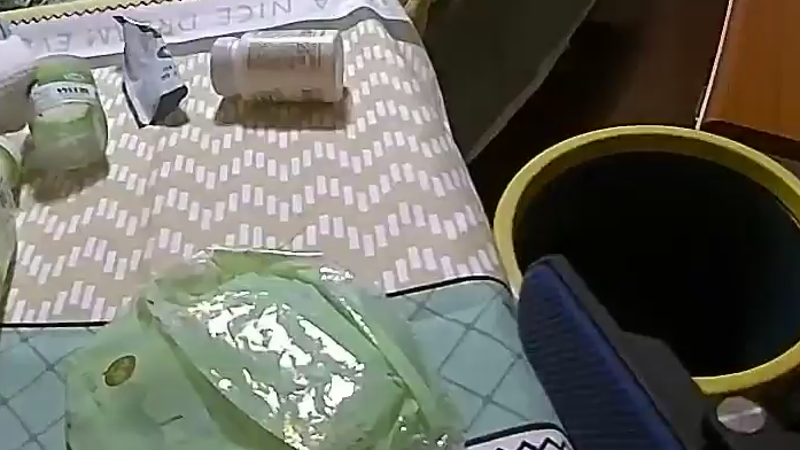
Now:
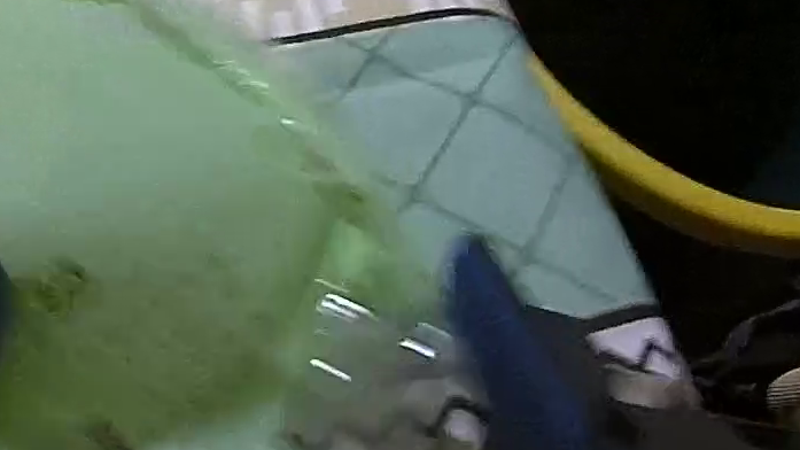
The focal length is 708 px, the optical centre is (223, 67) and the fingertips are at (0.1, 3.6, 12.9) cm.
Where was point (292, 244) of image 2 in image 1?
[384, 405]
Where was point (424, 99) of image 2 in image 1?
[445, 327]
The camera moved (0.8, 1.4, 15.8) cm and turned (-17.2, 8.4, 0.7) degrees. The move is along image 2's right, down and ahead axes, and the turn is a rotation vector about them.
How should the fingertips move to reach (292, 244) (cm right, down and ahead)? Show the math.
Same point in image 1: (384, 405)
Lens distortion: too large to triangulate
Depth ≈ 9.5 cm
Right of the camera = (x - centre x) * depth / focal length = (292 - 223) * 9.5 / 708 = 0.9 cm
Down from the camera = (y - centre y) * depth / focal length = (244 - 67) * 9.5 / 708 = 2.4 cm
Offset = (right, down, depth) - fingertips = (0.9, 2.4, 9.5) - (0.1, 3.6, 12.9) = (0.8, -1.2, -3.4) cm
Between the fingers? no
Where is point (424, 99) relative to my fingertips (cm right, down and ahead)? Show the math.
Same point in image 1: (445, 327)
Lens distortion: too large to triangulate
Depth ≈ 15.2 cm
Right of the camera = (x - centre x) * depth / focal length = (424 - 223) * 15.2 / 708 = 4.3 cm
Down from the camera = (y - centre y) * depth / focal length = (99 - 67) * 15.2 / 708 = 0.7 cm
Offset = (right, down, depth) - fingertips = (4.3, 0.7, 15.2) - (0.1, 3.6, 12.9) = (4.2, -2.9, 2.3) cm
Between the fingers? no
